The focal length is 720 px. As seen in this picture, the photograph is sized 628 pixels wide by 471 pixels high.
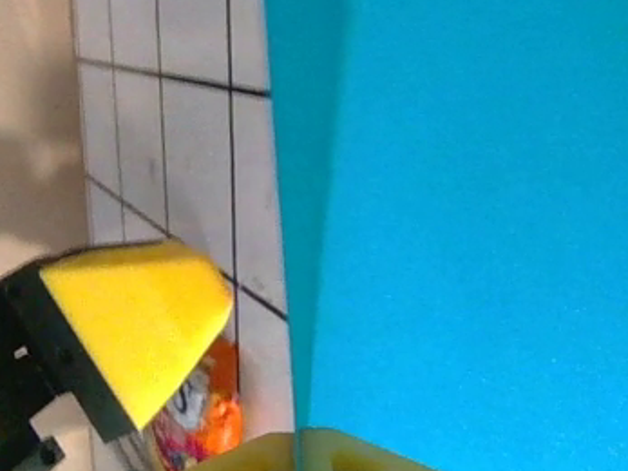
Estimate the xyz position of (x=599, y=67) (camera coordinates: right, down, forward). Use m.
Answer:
(0.066, -0.039, 0.167)

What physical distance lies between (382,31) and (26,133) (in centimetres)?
53.4

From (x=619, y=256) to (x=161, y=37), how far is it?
1.042 feet

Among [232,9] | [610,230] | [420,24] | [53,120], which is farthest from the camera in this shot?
[53,120]

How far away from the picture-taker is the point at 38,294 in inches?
8.59

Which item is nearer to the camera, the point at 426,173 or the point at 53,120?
the point at 426,173

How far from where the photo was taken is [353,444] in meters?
0.09

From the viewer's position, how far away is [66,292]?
8.45 inches

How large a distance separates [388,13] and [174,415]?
0.27 metres

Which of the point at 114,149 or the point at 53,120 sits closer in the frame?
the point at 114,149

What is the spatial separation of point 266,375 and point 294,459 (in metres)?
0.28

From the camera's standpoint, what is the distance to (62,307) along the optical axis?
8.53 inches

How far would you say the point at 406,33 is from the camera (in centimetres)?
19.7

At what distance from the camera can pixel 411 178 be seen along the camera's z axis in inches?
8.08

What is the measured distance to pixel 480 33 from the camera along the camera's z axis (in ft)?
0.61

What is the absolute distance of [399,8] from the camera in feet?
0.64

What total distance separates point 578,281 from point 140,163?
1.184 feet

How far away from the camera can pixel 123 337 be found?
0.21 meters

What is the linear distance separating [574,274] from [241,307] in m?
0.22

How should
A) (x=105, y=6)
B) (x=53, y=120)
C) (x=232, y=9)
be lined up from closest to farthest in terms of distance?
1. (x=232, y=9)
2. (x=105, y=6)
3. (x=53, y=120)

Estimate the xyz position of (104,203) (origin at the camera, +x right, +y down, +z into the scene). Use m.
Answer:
(-0.174, -0.026, 0.585)

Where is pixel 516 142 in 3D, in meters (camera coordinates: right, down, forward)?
(0.052, -0.024, 0.187)
